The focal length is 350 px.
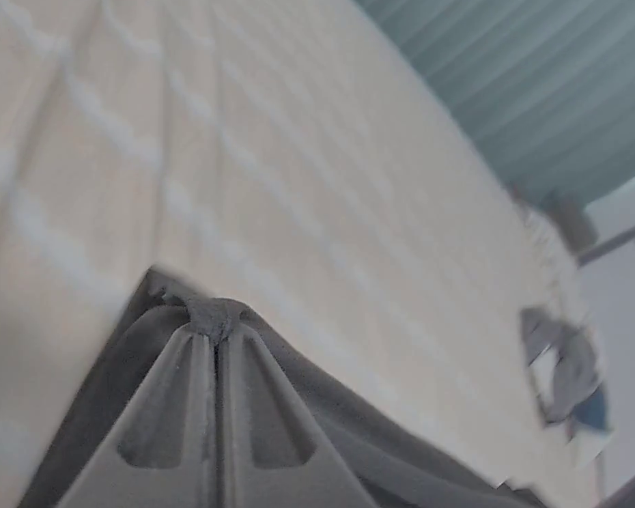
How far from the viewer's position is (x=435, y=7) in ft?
3.923

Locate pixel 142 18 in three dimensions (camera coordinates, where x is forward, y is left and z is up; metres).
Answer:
(0.210, 0.130, 0.180)

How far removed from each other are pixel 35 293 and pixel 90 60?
0.147m

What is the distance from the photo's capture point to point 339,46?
56.8cm

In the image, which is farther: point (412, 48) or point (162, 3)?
point (412, 48)

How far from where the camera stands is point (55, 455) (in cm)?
10.4

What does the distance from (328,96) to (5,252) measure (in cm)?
39.3

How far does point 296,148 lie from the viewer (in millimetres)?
312

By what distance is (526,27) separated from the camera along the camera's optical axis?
1.197 metres

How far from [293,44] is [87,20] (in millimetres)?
304

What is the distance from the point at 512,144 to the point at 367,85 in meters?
1.319

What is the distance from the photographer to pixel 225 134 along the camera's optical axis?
24.1cm

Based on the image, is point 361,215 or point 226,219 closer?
point 226,219

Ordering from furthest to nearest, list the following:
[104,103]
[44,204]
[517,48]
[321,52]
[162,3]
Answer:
1. [517,48]
2. [321,52]
3. [162,3]
4. [104,103]
5. [44,204]

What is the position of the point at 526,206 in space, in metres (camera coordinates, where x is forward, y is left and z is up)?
(1.534, -0.928, 0.157)

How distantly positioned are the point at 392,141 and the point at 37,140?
0.486 m

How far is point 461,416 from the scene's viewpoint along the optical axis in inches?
14.77

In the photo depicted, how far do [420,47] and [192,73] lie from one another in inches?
54.79

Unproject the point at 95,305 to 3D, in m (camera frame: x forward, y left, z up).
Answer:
(0.136, 0.092, -0.027)

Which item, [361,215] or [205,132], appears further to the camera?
[361,215]

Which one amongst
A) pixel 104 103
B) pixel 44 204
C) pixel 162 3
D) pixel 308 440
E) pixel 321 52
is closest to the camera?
pixel 308 440

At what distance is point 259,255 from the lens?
8.98 inches

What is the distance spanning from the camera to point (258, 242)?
0.231 meters
